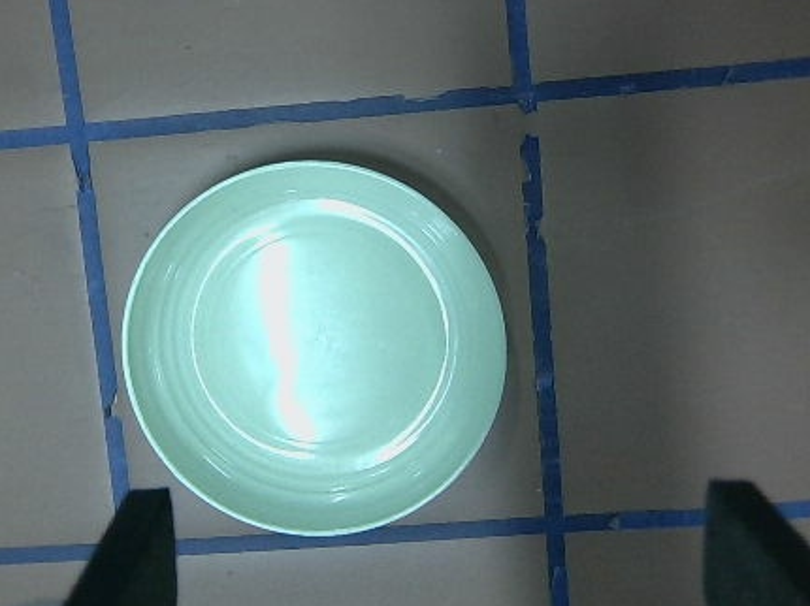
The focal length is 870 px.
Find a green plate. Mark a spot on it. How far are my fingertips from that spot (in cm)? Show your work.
Where the fingertips would meet: pixel (432, 505), depth: about 16.0 cm
Green plate: pixel (317, 345), depth: about 48.3 cm
Forward = object depth - fingertip depth = 48.3 - 16.0 = 32.3 cm
Right of the fingertips: about -4.0 cm
Down from the fingertips: about 2.9 cm
Straight-line distance = sqrt(forward^2 + right^2 + down^2) = sqrt(32.3^2 + (-4.0)^2 + 2.9^2) = 32.7 cm
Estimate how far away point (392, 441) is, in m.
0.49
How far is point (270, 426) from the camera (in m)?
0.49
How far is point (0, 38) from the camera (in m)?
0.47
